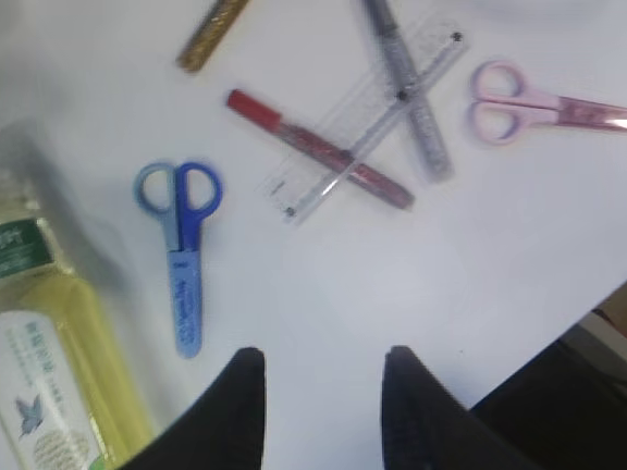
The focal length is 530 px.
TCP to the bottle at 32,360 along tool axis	13.4 centimetres
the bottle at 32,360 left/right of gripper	Left
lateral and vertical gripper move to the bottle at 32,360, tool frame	Left 14.8 centimetres / down 8.2 centimetres
